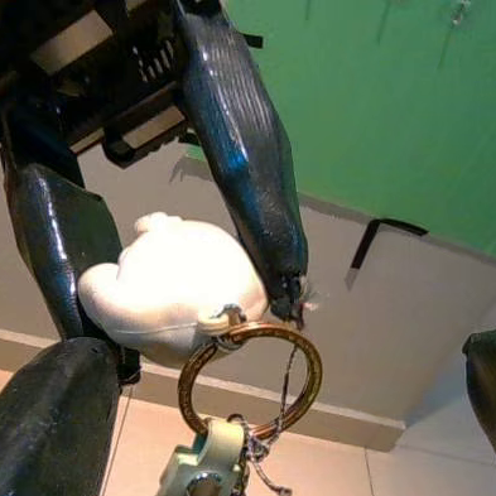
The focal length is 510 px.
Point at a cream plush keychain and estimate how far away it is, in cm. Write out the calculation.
Position in the image: (159, 302)
Endpoints: (123, 345), (232, 236)
Size in the image = sqrt((232 - 123)^2 + (345 - 236)^2) = 154 px
Physical size: about 3.2 cm
Depth = focal length * physical size / size in the image = 510 * 3.2 / 154 = 10.6 cm
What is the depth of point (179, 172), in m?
0.802
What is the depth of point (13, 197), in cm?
12.6
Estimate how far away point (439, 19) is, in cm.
65.7
